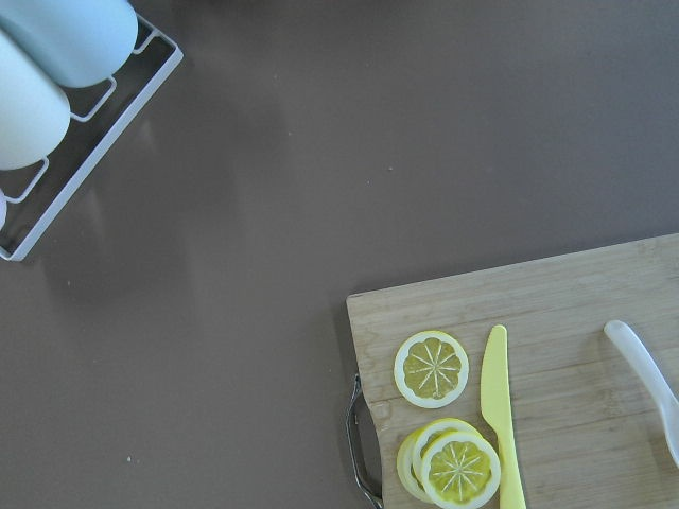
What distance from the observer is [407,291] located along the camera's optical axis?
1.287 ft

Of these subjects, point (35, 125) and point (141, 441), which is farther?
point (141, 441)

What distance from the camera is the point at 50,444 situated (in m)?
0.401

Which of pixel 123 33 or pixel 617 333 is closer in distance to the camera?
pixel 123 33

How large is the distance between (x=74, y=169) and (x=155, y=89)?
0.097 meters

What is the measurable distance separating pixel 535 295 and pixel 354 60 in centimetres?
24.7

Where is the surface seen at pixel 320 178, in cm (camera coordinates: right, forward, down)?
(-1.6, 41.8, -6.7)

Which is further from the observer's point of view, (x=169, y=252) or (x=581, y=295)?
(x=169, y=252)

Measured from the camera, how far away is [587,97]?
418mm

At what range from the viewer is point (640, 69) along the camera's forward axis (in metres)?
0.419

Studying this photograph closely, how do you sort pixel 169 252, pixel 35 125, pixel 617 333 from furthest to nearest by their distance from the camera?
pixel 169 252 → pixel 617 333 → pixel 35 125

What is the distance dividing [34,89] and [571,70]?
1.343 feet

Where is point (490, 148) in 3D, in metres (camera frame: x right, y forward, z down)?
(0.127, 0.416, -0.092)

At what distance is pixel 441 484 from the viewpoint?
36.3 centimetres

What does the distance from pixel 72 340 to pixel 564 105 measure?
458 millimetres

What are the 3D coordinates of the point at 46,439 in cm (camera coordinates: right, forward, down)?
(-24.0, 40.2, 14.9)

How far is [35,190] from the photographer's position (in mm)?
421

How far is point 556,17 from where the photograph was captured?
0.424 m

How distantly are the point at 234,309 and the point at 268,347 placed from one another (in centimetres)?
4.2

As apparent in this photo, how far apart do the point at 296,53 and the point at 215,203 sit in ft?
0.484

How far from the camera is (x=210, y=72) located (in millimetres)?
429

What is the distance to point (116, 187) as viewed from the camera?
1.383 feet

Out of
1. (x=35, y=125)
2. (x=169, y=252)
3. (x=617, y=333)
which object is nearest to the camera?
(x=35, y=125)
